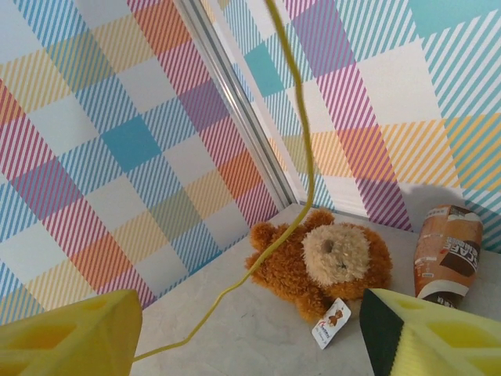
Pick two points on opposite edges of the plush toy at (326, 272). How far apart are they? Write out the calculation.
Physical span ≈ 13.2 cm
Endpoints: (295, 305), (369, 229)
Span in the image = √((369 - 295)² + (305 - 229)²) = 106 px
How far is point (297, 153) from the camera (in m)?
0.628
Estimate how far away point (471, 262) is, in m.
0.308
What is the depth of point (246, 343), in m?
0.404
